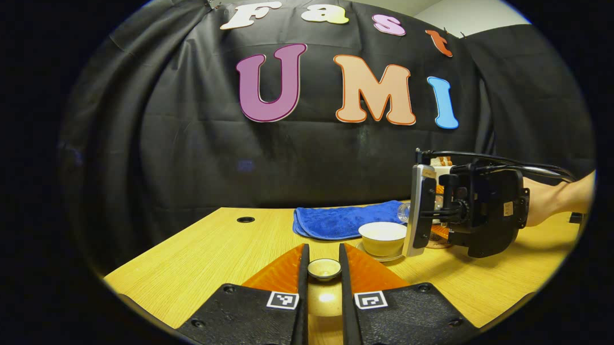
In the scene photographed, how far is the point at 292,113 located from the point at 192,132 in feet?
1.253

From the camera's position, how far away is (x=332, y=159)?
61.1 cm

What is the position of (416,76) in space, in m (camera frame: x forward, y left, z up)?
(0.581, -0.464, 0.477)

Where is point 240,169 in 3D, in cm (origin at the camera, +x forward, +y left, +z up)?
(61.0, 23.6, 0.9)

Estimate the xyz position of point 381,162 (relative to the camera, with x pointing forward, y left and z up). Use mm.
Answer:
(617, -270, 40)

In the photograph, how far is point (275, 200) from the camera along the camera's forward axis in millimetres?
636

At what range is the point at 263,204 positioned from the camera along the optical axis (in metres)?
0.637

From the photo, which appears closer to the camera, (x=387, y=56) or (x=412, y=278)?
(x=412, y=278)

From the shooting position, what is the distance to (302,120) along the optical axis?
22.99 inches

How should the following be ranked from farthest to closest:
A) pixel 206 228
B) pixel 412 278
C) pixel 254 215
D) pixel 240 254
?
pixel 254 215 > pixel 206 228 > pixel 240 254 > pixel 412 278

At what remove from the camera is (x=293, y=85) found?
1.610 feet

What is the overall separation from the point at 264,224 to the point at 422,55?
105.0 cm

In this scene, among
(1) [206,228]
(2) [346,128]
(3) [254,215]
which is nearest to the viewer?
(1) [206,228]

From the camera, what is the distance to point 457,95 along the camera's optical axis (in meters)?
0.596

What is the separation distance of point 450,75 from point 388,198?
80.6cm

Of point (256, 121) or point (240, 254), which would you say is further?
point (256, 121)

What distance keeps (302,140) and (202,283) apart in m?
0.531

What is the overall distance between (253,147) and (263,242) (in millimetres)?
380

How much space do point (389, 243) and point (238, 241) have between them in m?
0.287

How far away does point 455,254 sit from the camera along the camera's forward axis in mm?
209

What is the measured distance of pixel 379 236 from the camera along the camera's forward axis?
0.247 meters

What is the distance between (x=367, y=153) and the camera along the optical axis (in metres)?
0.610

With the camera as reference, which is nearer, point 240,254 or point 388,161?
point 240,254
